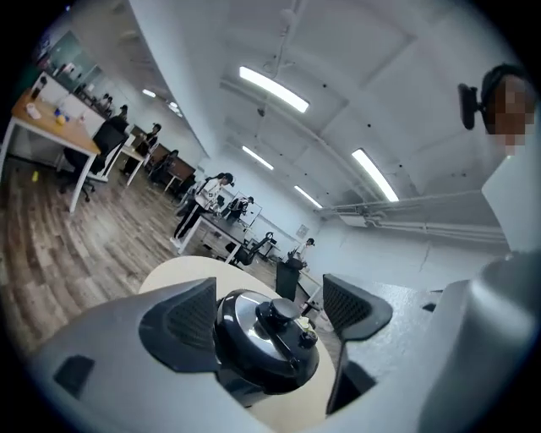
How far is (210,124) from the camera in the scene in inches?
136.52

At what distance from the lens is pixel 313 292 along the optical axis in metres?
3.971

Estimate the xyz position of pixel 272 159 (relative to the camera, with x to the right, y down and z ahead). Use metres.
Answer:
(0.028, -2.187, 4.760)

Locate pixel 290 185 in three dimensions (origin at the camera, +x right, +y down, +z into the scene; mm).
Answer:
(797, -1279, 5399)

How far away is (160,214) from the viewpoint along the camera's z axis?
2.391 m

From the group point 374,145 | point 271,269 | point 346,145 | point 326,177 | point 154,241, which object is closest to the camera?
point 154,241

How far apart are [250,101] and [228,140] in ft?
9.194

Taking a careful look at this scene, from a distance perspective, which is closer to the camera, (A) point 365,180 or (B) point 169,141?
(A) point 365,180

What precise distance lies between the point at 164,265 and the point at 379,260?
4066 millimetres

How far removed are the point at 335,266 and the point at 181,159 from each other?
744.2 cm

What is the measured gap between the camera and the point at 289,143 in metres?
3.532

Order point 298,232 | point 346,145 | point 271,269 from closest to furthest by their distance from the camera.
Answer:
point 346,145 < point 271,269 < point 298,232

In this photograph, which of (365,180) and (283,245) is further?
(283,245)

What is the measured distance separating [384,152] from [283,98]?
228.4 cm

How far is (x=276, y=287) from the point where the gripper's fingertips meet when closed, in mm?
1669

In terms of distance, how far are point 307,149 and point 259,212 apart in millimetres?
3129

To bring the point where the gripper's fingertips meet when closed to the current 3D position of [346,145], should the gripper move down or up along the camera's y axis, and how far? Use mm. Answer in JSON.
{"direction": "up", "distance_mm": 1693}

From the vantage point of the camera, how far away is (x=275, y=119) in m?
2.740

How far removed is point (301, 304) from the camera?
9.975 feet

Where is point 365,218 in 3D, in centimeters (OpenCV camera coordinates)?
(269.3, 9.9, 319.6)

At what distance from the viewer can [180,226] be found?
1.929 meters

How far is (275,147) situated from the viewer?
13.327 ft

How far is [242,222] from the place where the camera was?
5.077m

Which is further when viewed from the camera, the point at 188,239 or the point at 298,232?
the point at 298,232

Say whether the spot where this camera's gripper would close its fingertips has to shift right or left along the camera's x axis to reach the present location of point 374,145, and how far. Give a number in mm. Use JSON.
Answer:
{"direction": "right", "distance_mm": 2138}

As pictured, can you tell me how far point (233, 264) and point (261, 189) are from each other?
145.16 inches

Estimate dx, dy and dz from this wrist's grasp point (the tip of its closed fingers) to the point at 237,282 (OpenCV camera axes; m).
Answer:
(-0.239, 0.391, 0.666)
